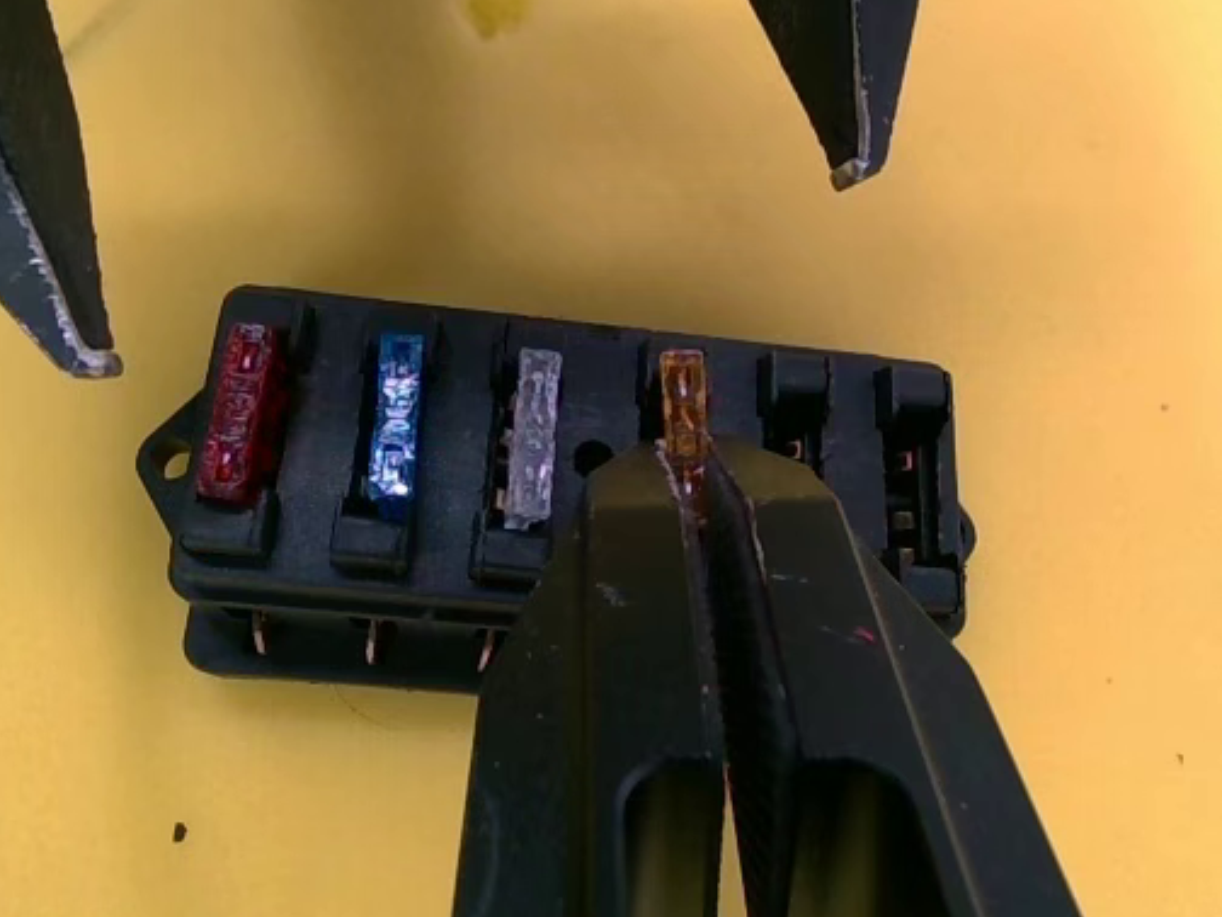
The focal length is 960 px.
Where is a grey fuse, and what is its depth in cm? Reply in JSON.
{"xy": [534, 452], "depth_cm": 11.1}
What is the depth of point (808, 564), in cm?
7.1
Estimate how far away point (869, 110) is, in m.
0.094
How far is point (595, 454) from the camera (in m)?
0.118
